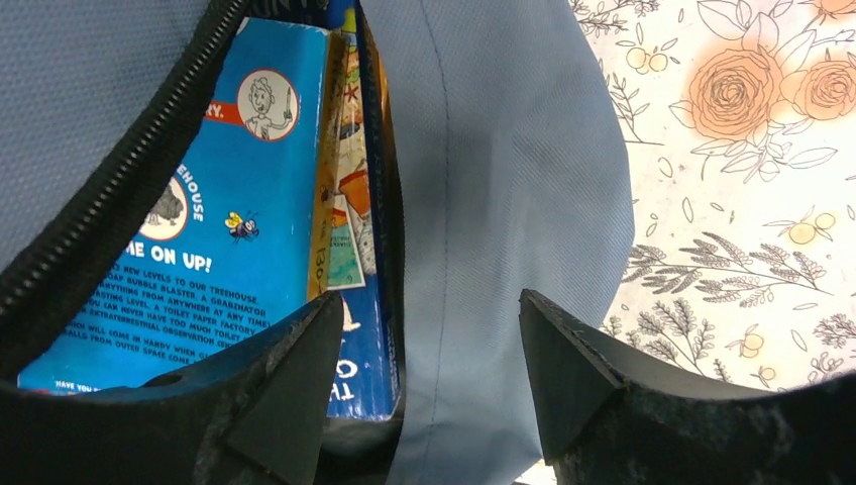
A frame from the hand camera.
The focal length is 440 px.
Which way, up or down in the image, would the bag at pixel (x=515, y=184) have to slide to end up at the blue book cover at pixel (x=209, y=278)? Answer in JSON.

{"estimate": "down"}

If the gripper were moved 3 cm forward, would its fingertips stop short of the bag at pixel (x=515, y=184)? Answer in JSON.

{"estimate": true}

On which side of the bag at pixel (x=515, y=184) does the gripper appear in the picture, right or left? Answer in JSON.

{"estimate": "left"}

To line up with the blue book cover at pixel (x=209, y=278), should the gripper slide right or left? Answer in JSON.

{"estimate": "left"}

